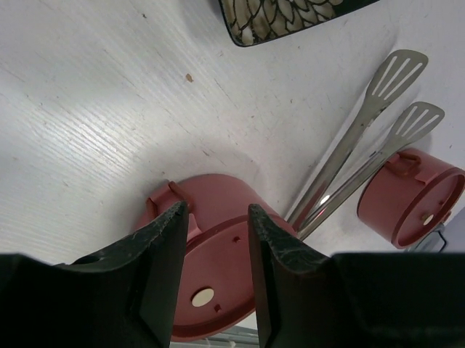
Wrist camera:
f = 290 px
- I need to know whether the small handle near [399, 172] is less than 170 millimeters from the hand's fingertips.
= no
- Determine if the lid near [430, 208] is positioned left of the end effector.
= no
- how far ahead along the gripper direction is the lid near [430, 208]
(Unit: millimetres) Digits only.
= 160
